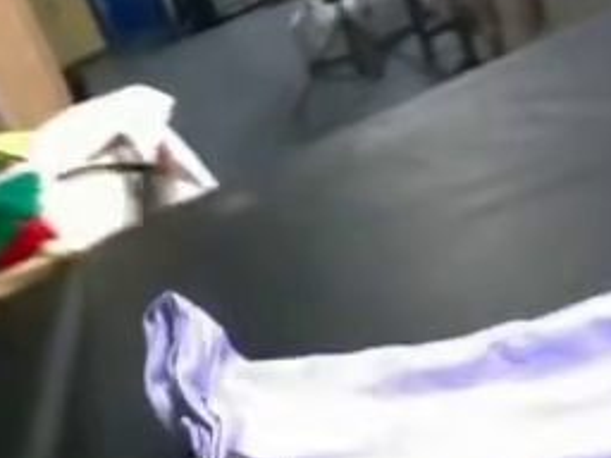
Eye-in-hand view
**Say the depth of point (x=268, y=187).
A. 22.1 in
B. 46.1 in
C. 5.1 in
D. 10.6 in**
A

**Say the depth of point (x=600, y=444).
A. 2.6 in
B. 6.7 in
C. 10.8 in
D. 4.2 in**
C

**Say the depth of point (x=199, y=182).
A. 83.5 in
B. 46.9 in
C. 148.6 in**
B

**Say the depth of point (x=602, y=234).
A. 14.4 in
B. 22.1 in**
A

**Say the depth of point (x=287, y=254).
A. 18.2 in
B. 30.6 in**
A

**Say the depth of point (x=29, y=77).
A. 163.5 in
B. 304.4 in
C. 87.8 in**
C

